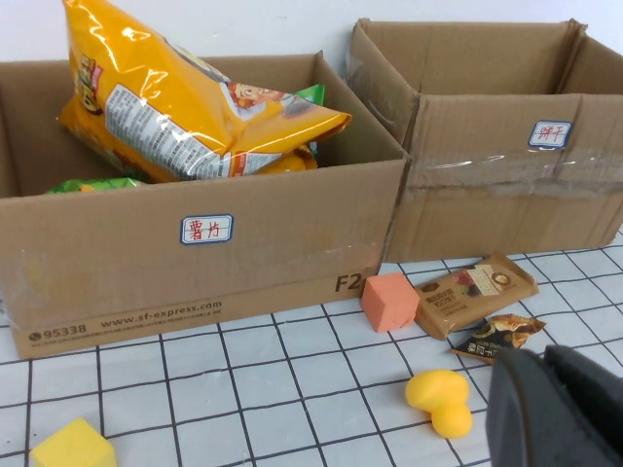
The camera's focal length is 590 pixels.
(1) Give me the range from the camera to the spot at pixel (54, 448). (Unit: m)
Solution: 0.347
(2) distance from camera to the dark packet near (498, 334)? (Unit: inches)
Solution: 19.8
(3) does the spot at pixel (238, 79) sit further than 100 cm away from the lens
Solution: No
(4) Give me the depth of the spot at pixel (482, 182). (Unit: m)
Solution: 0.540
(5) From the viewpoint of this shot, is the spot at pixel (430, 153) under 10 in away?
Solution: No
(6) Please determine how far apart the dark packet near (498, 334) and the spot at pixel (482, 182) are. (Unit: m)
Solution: 0.138
